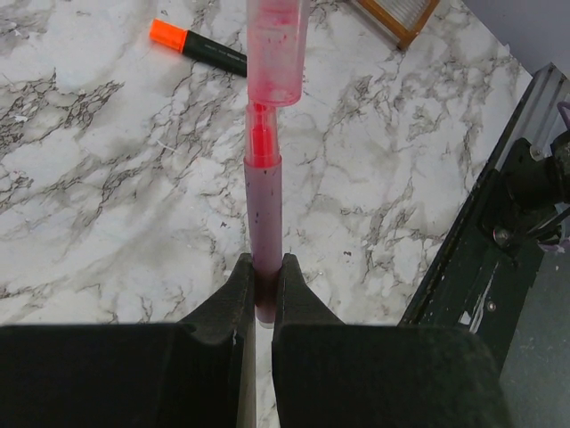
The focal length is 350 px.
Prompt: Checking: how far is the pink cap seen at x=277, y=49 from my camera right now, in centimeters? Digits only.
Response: 7.3

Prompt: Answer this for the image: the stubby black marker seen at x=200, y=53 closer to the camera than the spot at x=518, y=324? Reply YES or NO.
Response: YES.

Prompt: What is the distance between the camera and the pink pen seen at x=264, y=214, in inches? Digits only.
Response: 4.2

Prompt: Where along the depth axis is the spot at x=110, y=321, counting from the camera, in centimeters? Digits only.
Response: 28.3

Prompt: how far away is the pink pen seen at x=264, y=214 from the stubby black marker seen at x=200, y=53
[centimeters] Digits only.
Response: 32.2

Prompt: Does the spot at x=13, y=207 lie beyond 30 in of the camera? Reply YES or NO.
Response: NO.

